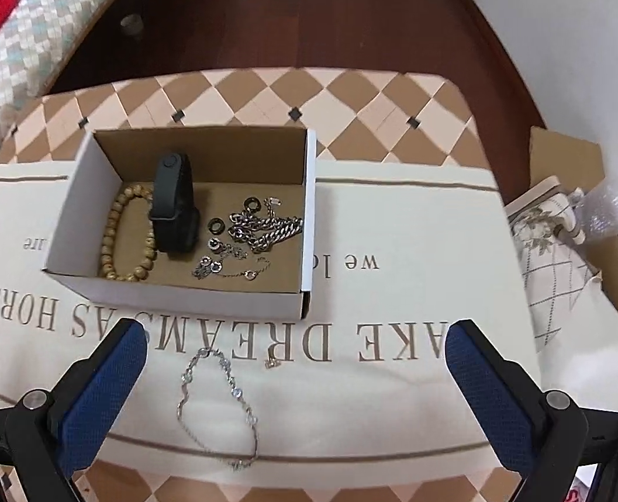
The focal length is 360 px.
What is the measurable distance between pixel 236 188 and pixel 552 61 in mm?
1028

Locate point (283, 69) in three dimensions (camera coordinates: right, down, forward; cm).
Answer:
(-2.7, -20.2, 36.5)

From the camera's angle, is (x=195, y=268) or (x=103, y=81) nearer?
(x=195, y=268)

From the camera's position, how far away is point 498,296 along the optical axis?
27.5 cm

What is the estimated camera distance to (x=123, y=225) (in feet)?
0.93

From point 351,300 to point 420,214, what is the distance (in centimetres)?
9.9

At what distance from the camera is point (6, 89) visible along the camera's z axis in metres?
0.37

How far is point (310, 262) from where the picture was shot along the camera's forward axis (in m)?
0.20

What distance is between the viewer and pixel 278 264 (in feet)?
0.91

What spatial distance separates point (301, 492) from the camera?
213mm

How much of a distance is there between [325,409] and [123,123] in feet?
1.10

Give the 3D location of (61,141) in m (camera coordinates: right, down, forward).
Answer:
(-0.278, -0.117, 0.321)

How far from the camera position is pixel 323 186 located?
0.31m

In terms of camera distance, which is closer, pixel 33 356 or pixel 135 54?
pixel 33 356

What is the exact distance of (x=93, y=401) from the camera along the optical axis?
7.2 centimetres

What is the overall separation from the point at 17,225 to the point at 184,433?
26.3 centimetres

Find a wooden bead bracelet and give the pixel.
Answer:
(127, 234)

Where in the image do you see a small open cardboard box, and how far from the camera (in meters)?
[188,225], 0.267 meters

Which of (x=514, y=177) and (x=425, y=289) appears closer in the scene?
(x=425, y=289)

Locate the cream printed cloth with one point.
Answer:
(415, 290)
